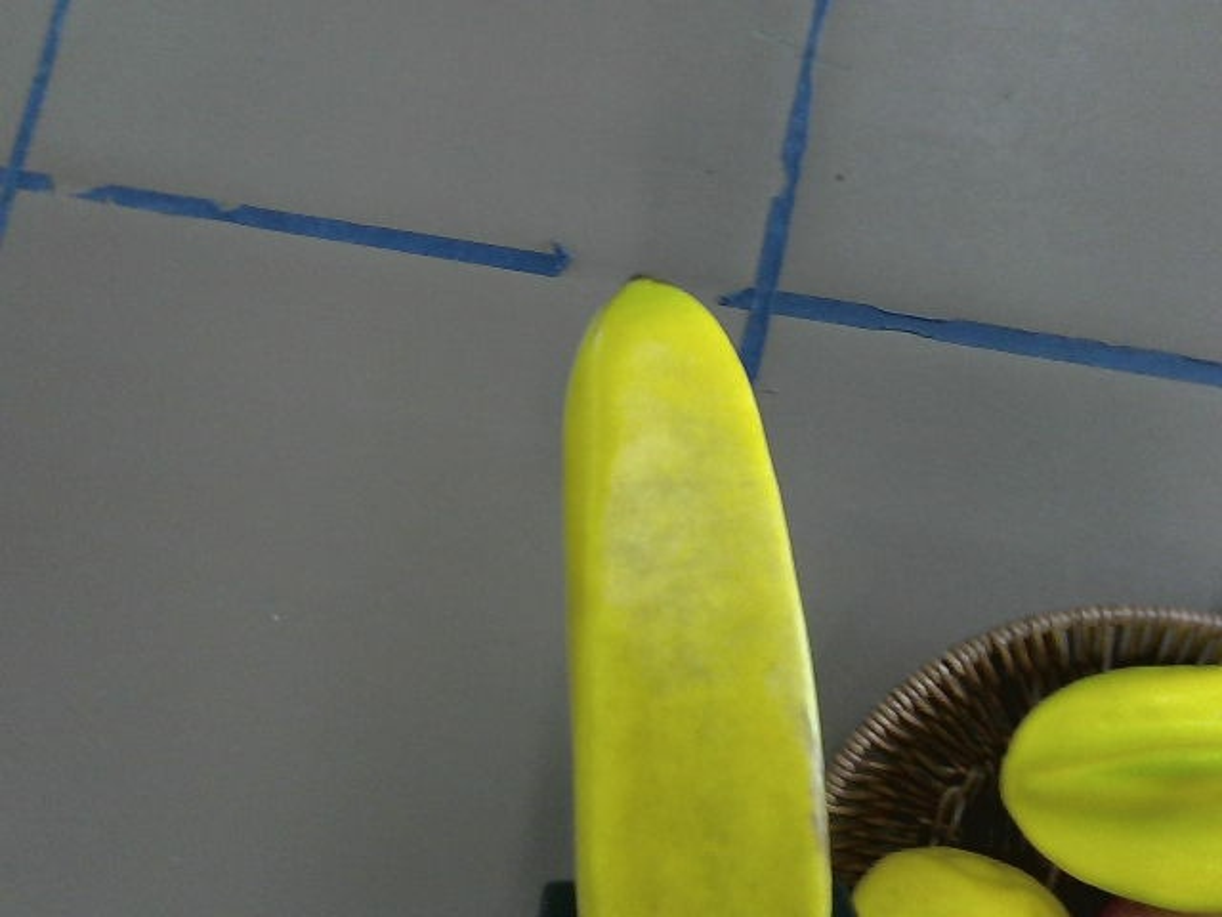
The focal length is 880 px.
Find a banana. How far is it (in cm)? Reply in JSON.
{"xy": [697, 759], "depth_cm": 12.0}
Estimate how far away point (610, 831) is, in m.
0.12
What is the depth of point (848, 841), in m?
0.30
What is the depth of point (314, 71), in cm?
43.3
